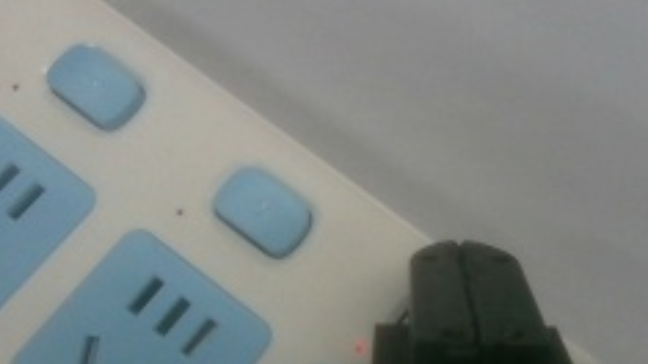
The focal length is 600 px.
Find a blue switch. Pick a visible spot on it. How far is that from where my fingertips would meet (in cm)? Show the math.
Where the fingertips would meet: at (451, 288), depth: about 11.2 cm
Blue switch: at (95, 81), depth: about 11.5 cm
Forward = object depth - fingertip depth = 11.5 - 11.2 = 0.3 cm
Right of the fingertips: about -6.8 cm
Down from the fingertips: about -4.0 cm
Total distance = sqrt(forward^2 + right^2 + down^2) = sqrt(0.3^2 + (-6.8)^2 + (-4.0)^2) = 7.9 cm
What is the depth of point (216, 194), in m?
0.111
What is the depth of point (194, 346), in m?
0.106
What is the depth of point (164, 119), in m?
0.115
